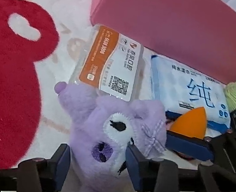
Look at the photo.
Estimate how far from the lens the purple plush toy seen at (110, 134) is. Reply in plain English.
=> The purple plush toy seen at (110, 134) sits about 16.0 centimetres away.
Using depth, how far is the spot at pixel (126, 62) from the purple plush toy seen at (110, 134)? Reply in plain English.
=> That's roughly 8.9 centimetres.
Range to the spot at pixel (228, 25)? Reply in plain English.
=> About 24.2 centimetres.
For this image, determine the depth of the wipes pack seen at (191, 88). Reply in plain English.
=> Looks like 27.5 centimetres.
closer to camera: the spot at pixel (148, 174) or the spot at pixel (121, 123)? Reply in plain English.
=> The spot at pixel (148, 174), I think.
